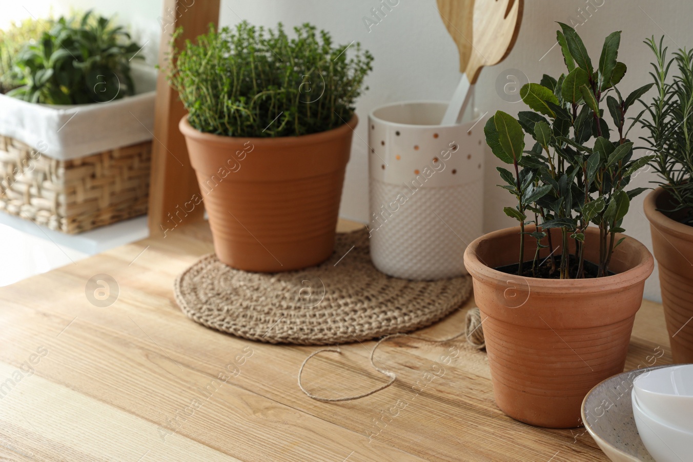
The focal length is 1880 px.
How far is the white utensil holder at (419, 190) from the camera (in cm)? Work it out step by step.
Edges: (426, 101), (426, 279)
Physical span ≈ 16.0 cm
Apparent span = 279 - 101 = 178 px
Depth = focal length · physical span / apparent span = 1880 · 16.0 / 178 = 169.0 cm
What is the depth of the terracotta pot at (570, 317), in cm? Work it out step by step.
Edges: (518, 227), (518, 419)
Physical span ≈ 15.1 cm
Apparent span = 419 - 227 = 192 px
Depth = focal length · physical span / apparent span = 1880 · 15.1 / 192 = 147.9 cm
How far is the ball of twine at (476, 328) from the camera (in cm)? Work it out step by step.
Edges: (472, 307), (479, 349)
Physical span ≈ 3.6 cm
Apparent span = √((479 - 472)² + (349 - 307)²) = 43 px
Depth = focal length · physical span / apparent span = 1880 · 3.6 / 43 = 157.4 cm
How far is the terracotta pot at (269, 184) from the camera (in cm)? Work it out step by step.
Edges: (179, 123), (358, 123)
Physical span ≈ 16.2 cm
Apparent span = 358 - 179 = 179 px
Depth = focal length · physical span / apparent span = 1880 · 16.2 / 179 = 170.1 cm
